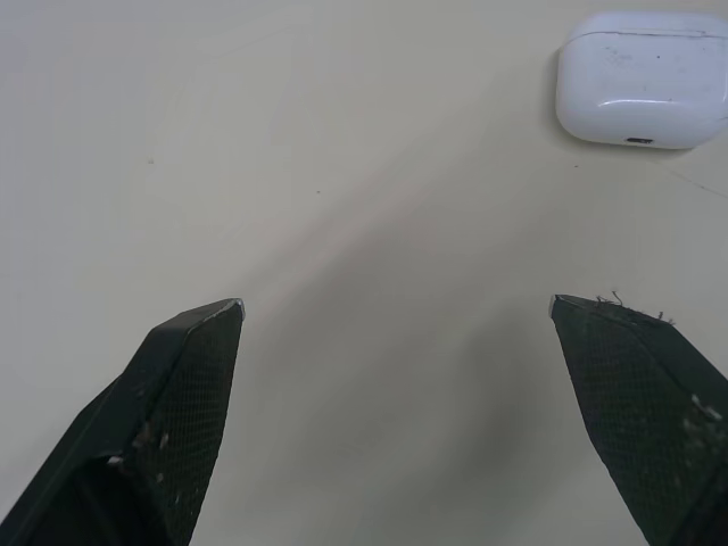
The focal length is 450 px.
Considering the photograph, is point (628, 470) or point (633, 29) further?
point (633, 29)

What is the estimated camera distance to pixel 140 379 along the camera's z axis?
6.4cm

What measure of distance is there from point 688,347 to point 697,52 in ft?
0.318

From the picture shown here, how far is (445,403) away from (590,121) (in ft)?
0.292

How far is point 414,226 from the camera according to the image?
142 millimetres

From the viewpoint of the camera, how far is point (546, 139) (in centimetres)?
14.2

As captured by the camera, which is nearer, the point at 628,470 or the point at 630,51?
the point at 628,470

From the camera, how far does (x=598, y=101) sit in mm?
124

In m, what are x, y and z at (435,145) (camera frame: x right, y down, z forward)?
(0.023, -0.043, 0.148)

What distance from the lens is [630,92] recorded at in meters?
0.122

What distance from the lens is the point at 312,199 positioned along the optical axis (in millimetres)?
151

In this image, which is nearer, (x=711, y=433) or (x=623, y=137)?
(x=711, y=433)

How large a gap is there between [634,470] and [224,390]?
73 mm

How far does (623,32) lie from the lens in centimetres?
12.5

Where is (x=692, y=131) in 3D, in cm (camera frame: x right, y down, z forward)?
(9.0, -3.9, 12.2)

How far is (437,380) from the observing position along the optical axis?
4.82 inches

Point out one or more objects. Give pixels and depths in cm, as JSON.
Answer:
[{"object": "case", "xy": [644, 79], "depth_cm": 12.1}]

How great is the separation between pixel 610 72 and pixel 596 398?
0.304 feet
